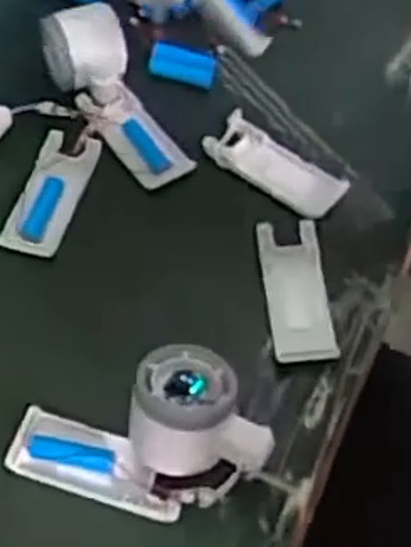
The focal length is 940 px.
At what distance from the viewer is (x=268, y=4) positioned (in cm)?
77.9

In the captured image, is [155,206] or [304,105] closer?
[155,206]

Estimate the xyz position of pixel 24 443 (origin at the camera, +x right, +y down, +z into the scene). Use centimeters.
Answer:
(-10.7, 10.0, 56.2)

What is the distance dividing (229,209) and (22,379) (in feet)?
0.613

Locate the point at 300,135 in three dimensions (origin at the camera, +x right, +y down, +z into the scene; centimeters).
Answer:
(7.2, -10.5, 71.4)

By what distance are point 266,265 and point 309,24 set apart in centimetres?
28.0

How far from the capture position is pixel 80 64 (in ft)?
2.276

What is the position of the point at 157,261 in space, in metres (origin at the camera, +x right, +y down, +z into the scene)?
(-0.033, -0.008, 0.646)

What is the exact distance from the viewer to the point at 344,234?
660mm

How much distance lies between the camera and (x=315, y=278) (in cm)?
63.7

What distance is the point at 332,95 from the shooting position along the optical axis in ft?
2.613

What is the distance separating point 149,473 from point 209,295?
0.134 metres

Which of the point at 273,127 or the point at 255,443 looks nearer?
the point at 255,443

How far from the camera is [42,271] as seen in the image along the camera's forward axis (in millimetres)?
639

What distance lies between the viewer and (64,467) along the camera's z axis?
0.557 m

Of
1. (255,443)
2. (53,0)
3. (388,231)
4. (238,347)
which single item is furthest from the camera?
(53,0)

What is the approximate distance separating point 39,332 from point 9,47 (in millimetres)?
272

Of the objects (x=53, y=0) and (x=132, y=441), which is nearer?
(x=132, y=441)

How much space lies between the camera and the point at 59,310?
2.049ft

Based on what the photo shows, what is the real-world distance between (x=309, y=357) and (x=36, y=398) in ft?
0.568

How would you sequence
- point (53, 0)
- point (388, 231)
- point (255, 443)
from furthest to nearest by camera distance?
1. point (53, 0)
2. point (388, 231)
3. point (255, 443)

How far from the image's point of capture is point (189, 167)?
68.6 centimetres

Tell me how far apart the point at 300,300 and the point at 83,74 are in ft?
0.777
